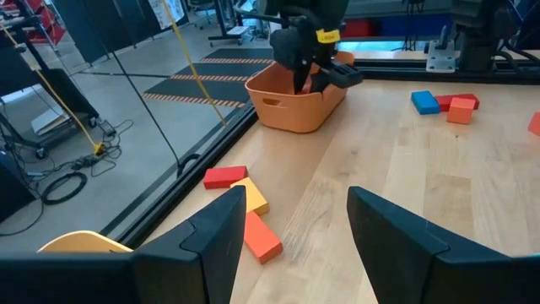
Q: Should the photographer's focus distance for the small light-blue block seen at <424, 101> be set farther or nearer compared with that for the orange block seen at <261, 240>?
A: farther
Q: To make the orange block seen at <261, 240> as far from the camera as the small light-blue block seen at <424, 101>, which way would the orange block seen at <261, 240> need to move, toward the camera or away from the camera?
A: away from the camera
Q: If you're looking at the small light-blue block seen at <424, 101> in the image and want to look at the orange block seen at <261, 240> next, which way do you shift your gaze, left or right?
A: left
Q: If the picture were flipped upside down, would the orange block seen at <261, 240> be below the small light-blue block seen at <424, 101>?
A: no
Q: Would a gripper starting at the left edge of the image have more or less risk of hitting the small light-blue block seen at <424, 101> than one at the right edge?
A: less
